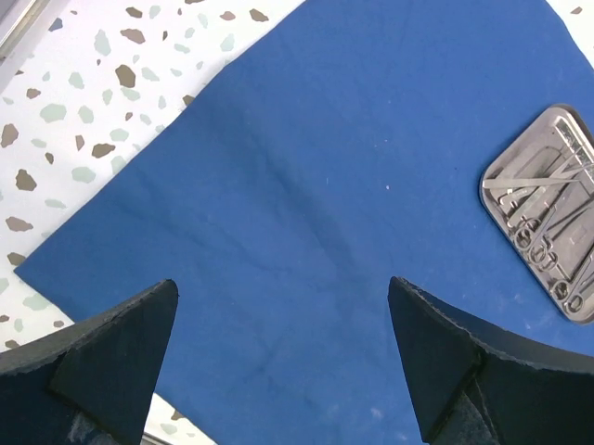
The spot at pixel 39,248 and the slim silver instruments at 546,219: which of them is farther from the lens? slim silver instruments at 546,219
Looking at this photo, what's the depth of the spot at pixel 337,429 (centimetres)? Number only. 38.0
I'd like to know which is nearer the camera: the spot at pixel 548,176 or the spot at pixel 123,29. spot at pixel 123,29
In the actual world, the spot at pixel 39,248 is how far from the slim silver instruments at 546,219 (centimetres)? Number only. 53.4
What's the distance from my viewpoint to the spot at pixel 200,343 (centimetres)? Number only. 34.8
Estimate the camera's range to the spot at pixel 321,311. (in centimetres) Number only. 37.2
